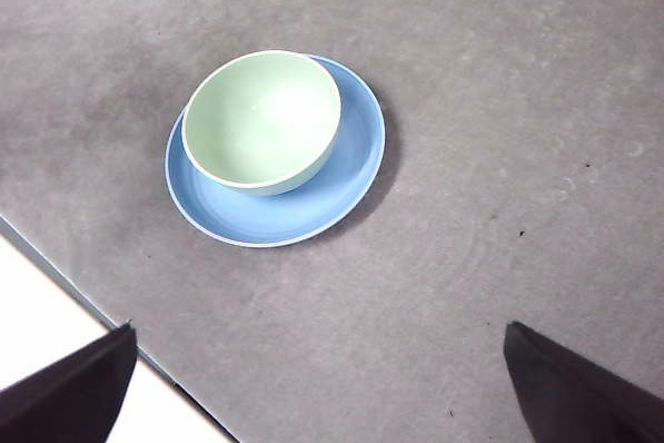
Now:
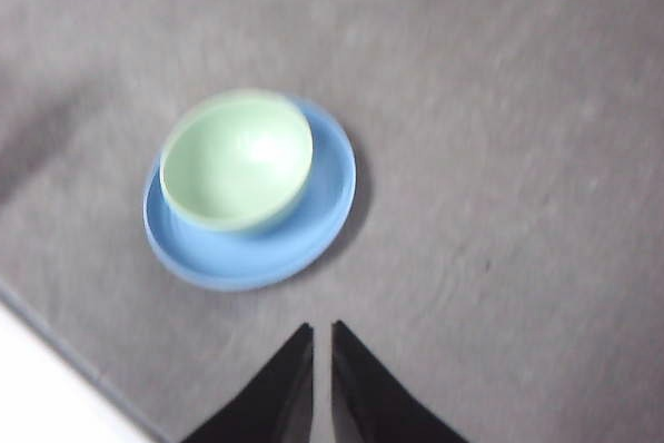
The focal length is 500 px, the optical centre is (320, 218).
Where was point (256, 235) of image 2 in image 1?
[280, 194]
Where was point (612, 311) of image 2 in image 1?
[652, 282]
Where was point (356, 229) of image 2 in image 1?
[384, 191]
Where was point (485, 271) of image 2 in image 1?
[518, 237]
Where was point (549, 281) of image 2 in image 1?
[587, 249]
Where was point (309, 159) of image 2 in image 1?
[336, 118]
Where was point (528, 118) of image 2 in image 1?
[571, 78]
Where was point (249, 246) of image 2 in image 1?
[273, 205]
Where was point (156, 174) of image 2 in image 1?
[177, 129]
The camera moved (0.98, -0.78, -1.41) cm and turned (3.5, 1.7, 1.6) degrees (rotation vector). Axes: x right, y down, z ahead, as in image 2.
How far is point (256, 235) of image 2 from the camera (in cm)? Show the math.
In image 1: (280, 194)
Lens distortion: small
Without the rotation = (280, 194) rotated by (-3.5, -1.7, -1.6) degrees = (265, 226)
Shift in x = 265 − 256 = 9 px, too small to triangulate
Depth ≈ 45.1 cm
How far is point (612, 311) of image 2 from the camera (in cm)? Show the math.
In image 1: (652, 282)
Lens distortion: small
Without the rotation = (652, 282) rotated by (-3.5, -1.7, -1.6) degrees = (636, 303)
Shift in x = 636 − 612 = 24 px
Pixels from centre = 636 − 320 = 316 px
Depth = (focal length × move right − pixels from centre × move ahead) ÷ shift = (500 × 0.98 − 316 × (-1.41)) ÷ 24 = (490 − (-445.56)) ÷ 24 = 935.56 ÷ 24 = 39.0 cm
